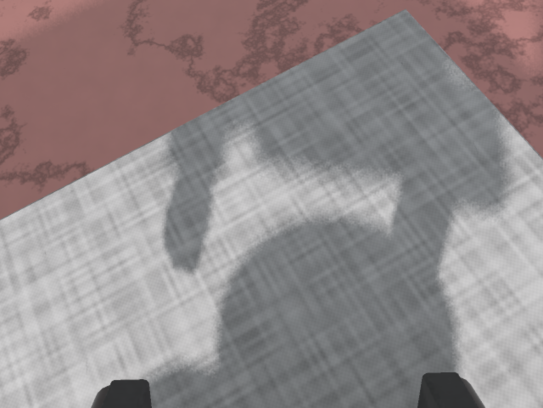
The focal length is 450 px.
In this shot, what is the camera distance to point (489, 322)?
0.547 ft

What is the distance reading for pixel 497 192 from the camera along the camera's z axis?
0.185 meters

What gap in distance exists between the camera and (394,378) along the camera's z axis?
16.3 centimetres

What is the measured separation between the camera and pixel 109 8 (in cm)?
110.1

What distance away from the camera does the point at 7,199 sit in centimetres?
93.0

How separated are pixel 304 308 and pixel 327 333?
0.013 metres

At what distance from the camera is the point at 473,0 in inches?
39.54

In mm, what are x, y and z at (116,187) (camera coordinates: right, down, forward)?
(-70, -7, 202)

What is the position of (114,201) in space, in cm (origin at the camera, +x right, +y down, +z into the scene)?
(-7.0, -0.1, 20.0)

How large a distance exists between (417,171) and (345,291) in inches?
2.38

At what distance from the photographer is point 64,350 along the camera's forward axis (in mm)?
177

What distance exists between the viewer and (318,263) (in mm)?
181

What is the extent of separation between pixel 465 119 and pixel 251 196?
10.0 centimetres

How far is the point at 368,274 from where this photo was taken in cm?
17.7

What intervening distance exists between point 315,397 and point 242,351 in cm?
3.2

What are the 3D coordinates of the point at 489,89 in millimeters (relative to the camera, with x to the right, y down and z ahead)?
(444, -233, 918)

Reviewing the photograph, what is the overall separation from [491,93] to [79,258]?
93.0cm
